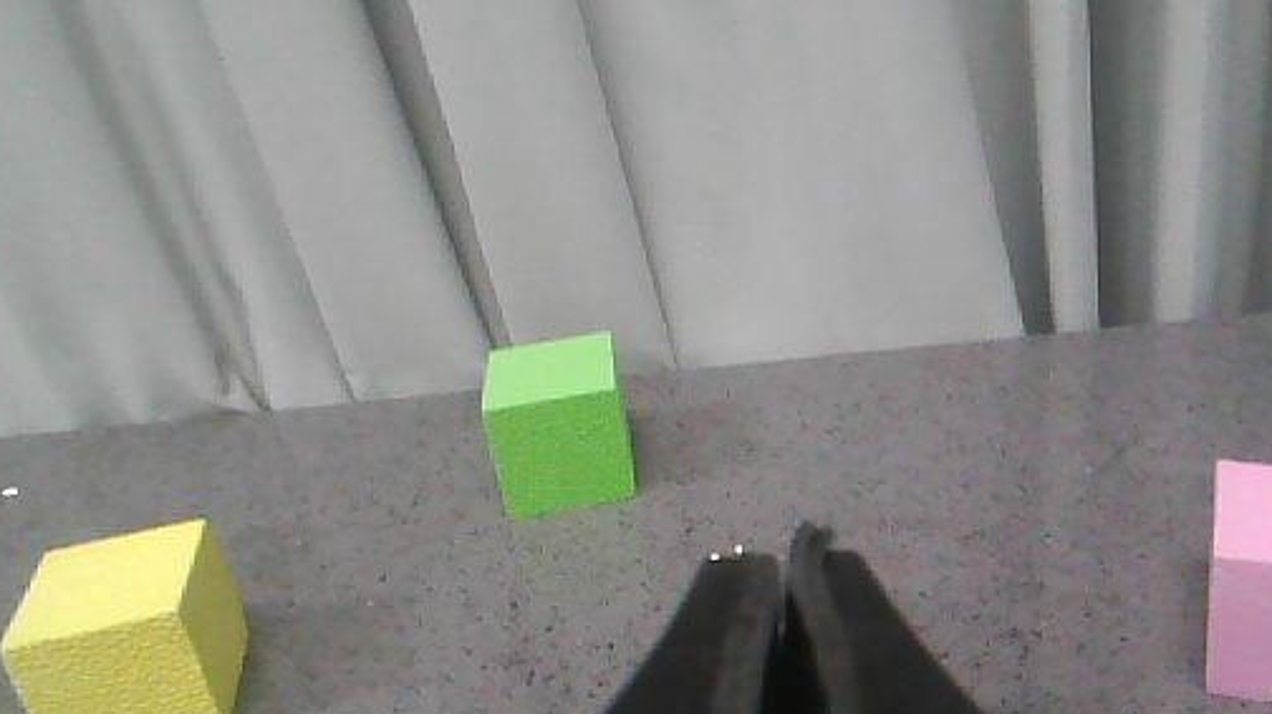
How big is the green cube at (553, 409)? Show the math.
Actual size ≈ 8.1 cm
Edge pixels: (542, 341), (570, 505)
Size in the image = √((570 - 542)² + (505 - 341)²) = 166 px
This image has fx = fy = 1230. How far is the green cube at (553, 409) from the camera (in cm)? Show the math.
Distance from the camera = focal length × actual size / size in the image = 1230 × 8.1 / 166 = 60.0 cm
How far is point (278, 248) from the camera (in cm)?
67.7
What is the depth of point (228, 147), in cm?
65.0
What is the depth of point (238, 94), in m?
0.616
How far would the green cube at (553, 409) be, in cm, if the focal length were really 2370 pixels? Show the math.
Distance from the camera = focal length × actual size / size in the image = 2370 × 8.1 / 166 = 115.6 cm
